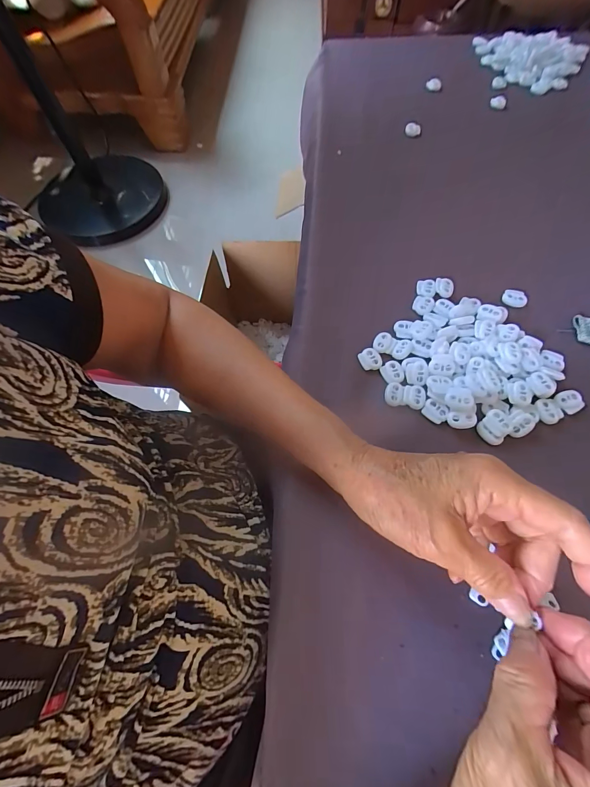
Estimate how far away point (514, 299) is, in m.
0.34
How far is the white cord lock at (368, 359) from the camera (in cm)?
31.8
